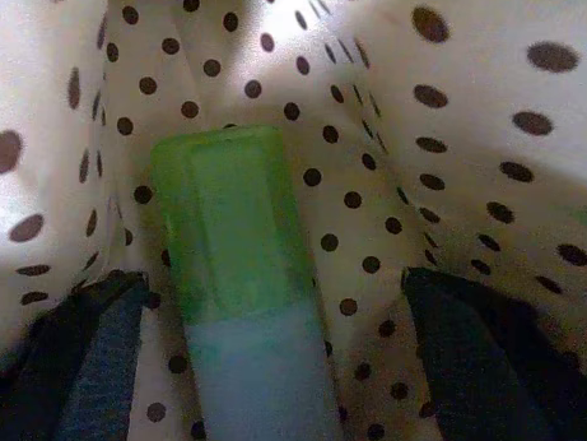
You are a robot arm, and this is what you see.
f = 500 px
Prompt: Pick the nearer of pixel [172, 110] and pixel [459, 240].
Response: pixel [459, 240]

Prompt: Depth comparison between pixel [255, 49] and pixel [70, 89]: which is farther?
Response: pixel [255, 49]

Prompt: Is pixel [185, 241] at less than 5 centimetres from the camera? Yes or no?
Response: No.

Prompt: Pixel [85, 275] is less than 14 centimetres from camera, true? Yes or no?
Response: Yes.

Prompt: Please verify whether the lens is less than 3.7 centimetres from pixel [29, 218]. Yes or no?
Response: No.

Prompt: I'd like to know the distance between pixel [85, 275] and pixel [255, 49]. [cm] Just the number.
Response: 5.6

